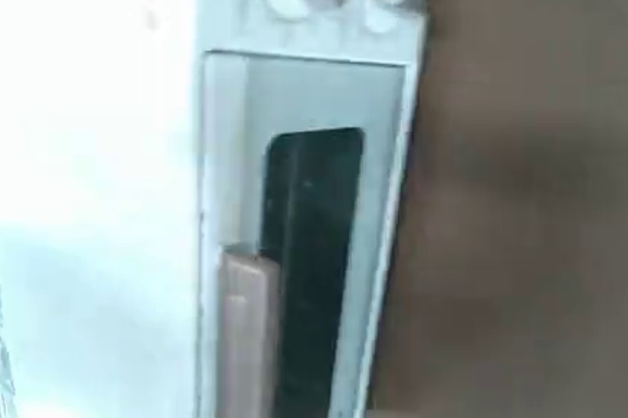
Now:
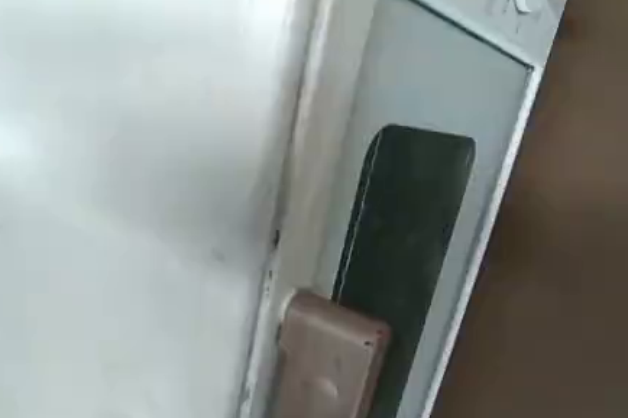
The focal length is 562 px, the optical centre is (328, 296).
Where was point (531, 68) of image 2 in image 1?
[404, 66]
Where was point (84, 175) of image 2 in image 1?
[92, 192]
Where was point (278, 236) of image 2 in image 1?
[205, 218]
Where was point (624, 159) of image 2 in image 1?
[493, 127]
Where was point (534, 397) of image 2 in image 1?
[455, 317]
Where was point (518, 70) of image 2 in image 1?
[391, 71]
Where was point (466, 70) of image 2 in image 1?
[339, 88]
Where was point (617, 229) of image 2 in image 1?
[495, 181]
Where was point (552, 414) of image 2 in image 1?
[469, 329]
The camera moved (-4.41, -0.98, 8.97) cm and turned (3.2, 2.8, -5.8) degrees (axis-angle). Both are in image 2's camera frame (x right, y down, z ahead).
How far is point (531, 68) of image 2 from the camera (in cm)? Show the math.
Match in image 1: (404, 66)
Lens distortion: small
Without the rotation = (404, 66) rotated by (-3.2, -2.8, 5.8) degrees = (396, 110)
Shift in x = 396 - 531 = -135 px
Pixels from centre = 396 - 328 = 68 px
Depth = (focal length * move right - pixels from centre * move ahead) / shift = (562 * (-4.41) - 68 * 8.97) / (-135) = (-2478.42 - 609.96) / (-135) = -3088.38 / (-135) = 22.9 cm
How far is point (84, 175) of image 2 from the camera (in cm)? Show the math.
Match in image 1: (92, 192)
Lens distortion: small
Without the rotation = (92, 192) rotated by (-3.2, -2.8, 5.8) degrees = (72, 197)
Shift in y = 197 - 175 = 22 px
Pixels from centre = 197 - 296 = -99 px
Depth = (focal length * move down - pixels from centre * move ahead) / shift = (562 * (-0.98) - (-99) * 8.97) / 22 = (-550.76 - (-888.03)) / 22 = 337.27 / 22 = 15.3 cm
